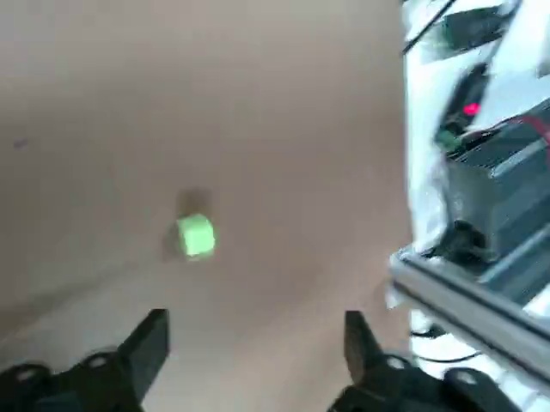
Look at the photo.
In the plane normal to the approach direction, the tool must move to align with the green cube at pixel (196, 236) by 5.1 cm left and 2.1 cm up.
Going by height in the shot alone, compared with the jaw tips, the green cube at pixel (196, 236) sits higher.
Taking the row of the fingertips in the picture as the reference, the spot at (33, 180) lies above it.
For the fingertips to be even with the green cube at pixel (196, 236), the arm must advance 8.6 cm.
